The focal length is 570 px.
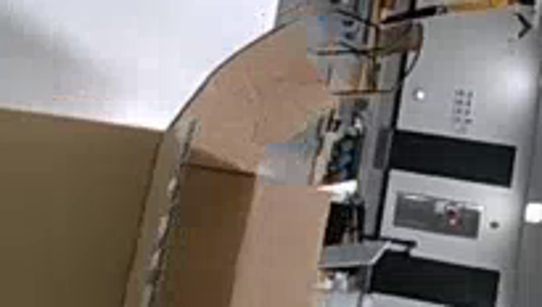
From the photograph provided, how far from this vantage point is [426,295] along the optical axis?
9.353 metres

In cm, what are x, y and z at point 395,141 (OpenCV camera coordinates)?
(207.3, -20.0, 930.4)

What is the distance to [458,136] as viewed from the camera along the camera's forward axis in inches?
353.23

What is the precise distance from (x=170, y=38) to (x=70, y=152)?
0.788 feet

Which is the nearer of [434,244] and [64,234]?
[64,234]

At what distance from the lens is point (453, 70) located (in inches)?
351.64

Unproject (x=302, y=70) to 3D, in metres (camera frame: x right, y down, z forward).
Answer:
(0.018, -0.046, 0.314)

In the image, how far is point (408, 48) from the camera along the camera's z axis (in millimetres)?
4614

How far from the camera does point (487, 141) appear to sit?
8.836 meters

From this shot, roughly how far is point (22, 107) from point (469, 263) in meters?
9.573

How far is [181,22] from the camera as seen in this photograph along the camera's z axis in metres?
0.498

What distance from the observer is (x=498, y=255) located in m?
8.967

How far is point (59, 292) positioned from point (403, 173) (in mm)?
9316

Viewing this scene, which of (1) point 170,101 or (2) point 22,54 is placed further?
(1) point 170,101

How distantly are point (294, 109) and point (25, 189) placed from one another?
5.98 inches

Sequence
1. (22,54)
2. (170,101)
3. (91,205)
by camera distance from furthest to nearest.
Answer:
(170,101) → (22,54) → (91,205)

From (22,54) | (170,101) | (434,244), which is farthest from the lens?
(434,244)

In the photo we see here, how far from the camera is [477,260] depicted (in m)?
9.072

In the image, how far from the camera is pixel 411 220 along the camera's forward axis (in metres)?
9.320

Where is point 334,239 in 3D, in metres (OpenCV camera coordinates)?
(0.192, 0.251, 1.687)

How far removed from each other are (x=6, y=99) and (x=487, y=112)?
30.347 ft

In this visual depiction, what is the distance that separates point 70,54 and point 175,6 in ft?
0.442
